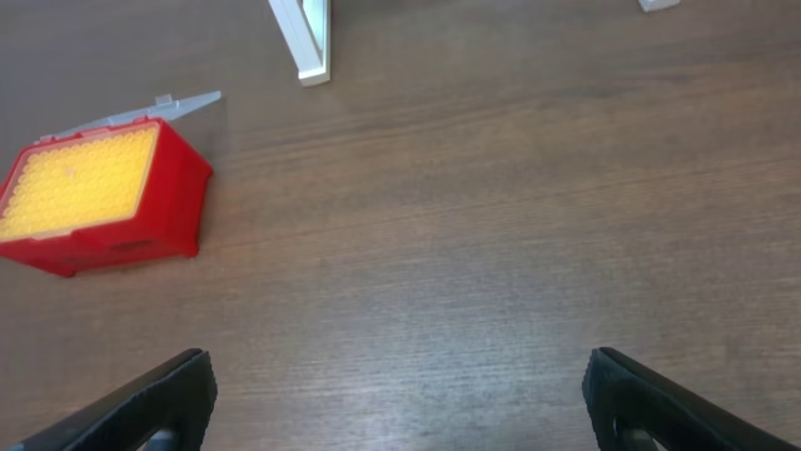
State the distance between the gripper fingertips and the red tip box at (169,214). In inches, please. -> 9.5 in
